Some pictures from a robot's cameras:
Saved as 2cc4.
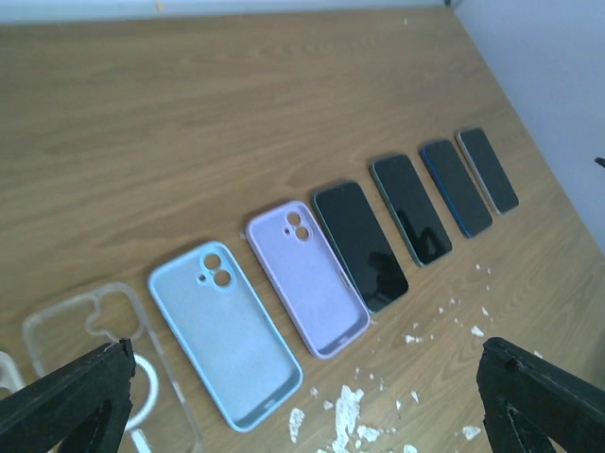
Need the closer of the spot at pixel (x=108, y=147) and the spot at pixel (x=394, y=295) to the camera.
the spot at pixel (x=108, y=147)

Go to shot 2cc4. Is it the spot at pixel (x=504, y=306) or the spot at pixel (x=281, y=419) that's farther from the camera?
the spot at pixel (x=504, y=306)

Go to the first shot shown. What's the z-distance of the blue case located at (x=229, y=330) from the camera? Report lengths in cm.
32.1 centimetres

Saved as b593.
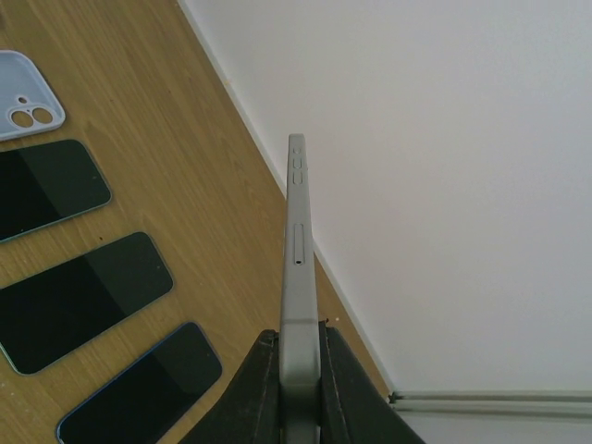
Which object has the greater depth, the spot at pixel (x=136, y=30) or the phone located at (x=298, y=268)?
the spot at pixel (x=136, y=30)

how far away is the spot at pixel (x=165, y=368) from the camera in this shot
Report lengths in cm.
34.6 centimetres

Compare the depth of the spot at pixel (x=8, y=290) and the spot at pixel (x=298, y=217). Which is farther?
the spot at pixel (x=8, y=290)

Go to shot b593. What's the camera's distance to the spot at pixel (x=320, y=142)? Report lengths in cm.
53.5 centimetres

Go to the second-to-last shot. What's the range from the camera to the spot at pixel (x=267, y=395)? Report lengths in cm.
31.8 centimetres

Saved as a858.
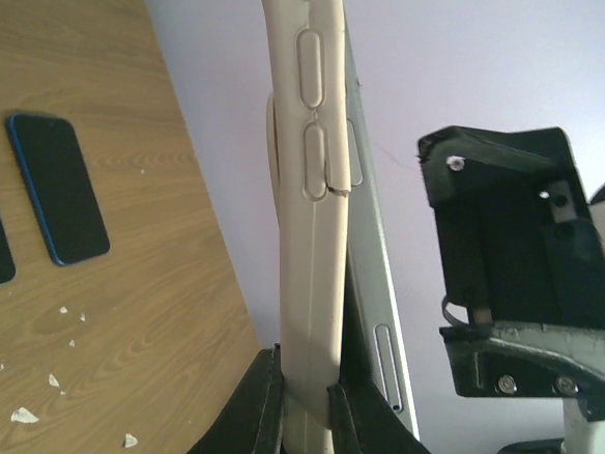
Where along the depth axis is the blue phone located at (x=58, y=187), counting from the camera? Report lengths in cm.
39.2 centimetres

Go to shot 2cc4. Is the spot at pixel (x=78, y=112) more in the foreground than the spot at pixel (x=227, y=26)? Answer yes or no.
yes

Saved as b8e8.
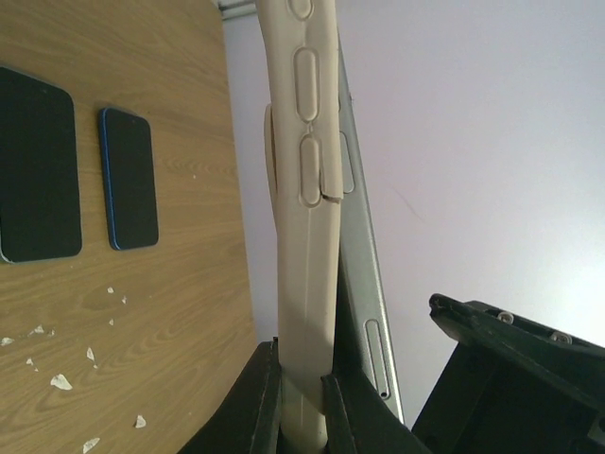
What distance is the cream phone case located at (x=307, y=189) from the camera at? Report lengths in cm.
6.5 centimetres

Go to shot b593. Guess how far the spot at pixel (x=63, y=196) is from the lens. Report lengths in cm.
32.2 centimetres

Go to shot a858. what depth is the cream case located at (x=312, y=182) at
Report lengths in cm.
6.5 centimetres

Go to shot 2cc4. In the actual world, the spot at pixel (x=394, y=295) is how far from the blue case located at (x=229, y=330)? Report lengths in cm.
19.1 centimetres

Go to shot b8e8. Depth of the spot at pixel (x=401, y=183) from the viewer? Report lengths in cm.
68.2 centimetres

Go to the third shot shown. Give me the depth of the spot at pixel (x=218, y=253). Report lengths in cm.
67.6 centimetres

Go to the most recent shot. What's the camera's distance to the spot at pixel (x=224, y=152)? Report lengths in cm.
64.6 centimetres

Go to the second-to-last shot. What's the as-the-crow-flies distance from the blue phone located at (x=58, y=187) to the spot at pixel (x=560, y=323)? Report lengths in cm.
41.8 centimetres

